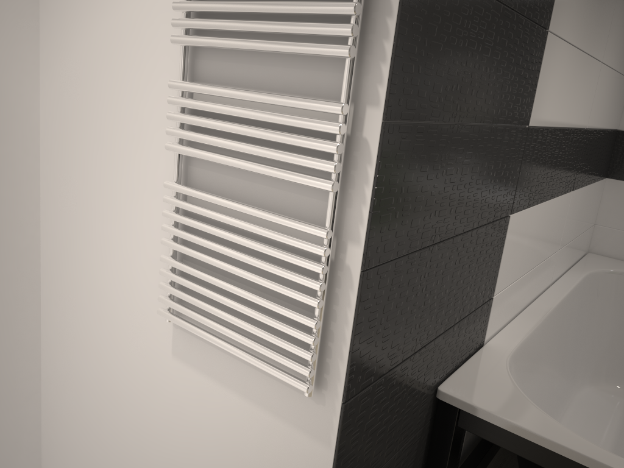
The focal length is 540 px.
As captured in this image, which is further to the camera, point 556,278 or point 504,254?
point 556,278

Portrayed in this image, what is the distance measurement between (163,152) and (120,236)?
303mm

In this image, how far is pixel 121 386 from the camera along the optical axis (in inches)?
61.5

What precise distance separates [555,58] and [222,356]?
1.36m

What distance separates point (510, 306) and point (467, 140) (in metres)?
0.96

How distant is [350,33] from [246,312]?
60cm

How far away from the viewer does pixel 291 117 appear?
3.29 feet

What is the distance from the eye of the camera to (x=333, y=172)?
0.97m

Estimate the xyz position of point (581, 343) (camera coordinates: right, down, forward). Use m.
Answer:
(1.42, 0.67, 2.85)

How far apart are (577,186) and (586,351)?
100 centimetres

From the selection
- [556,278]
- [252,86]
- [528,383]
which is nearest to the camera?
[252,86]

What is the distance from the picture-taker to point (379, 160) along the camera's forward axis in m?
0.96

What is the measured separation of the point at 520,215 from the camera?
1.81 metres

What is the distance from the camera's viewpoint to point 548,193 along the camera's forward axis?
2.06 m

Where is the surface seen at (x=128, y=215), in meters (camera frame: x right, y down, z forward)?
(-0.49, 0.00, 1.44)

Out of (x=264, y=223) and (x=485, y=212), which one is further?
(x=485, y=212)

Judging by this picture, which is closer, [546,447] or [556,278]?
[546,447]

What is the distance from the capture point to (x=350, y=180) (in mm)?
1002

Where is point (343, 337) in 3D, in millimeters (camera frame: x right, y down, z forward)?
(61, 237, 1057)

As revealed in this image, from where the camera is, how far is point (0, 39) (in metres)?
1.52

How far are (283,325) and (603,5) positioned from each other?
184 cm

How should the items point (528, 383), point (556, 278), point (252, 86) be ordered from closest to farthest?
point (252, 86) < point (528, 383) < point (556, 278)

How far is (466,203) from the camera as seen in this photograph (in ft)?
4.50
